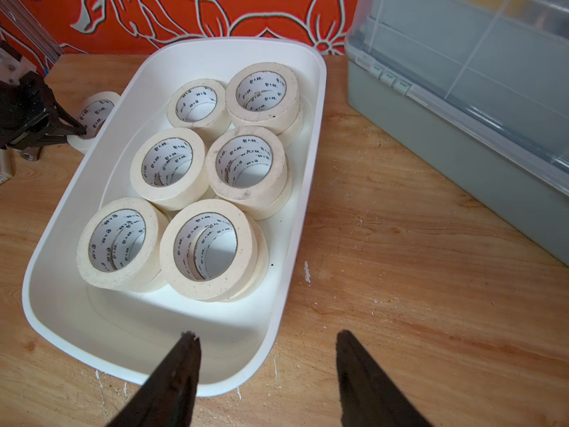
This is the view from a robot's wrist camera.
(1) What depth would a depth sensor at the camera report for the translucent lid seen at (485, 129)?
Solution: Around 264mm
(2) Depth of the spot at (158, 25) from the viewer?
Solution: Around 510mm
(3) Guess how far the spot at (418, 162) is from the lens.
Solution: Around 385mm
(4) Which sits in front relative to the camera, the spot at (140, 100) or the white storage box seen at (153, 333)?
Solution: The white storage box seen at (153, 333)
(5) The spot at (272, 229) closer than 180mm to the lens?
Solution: No
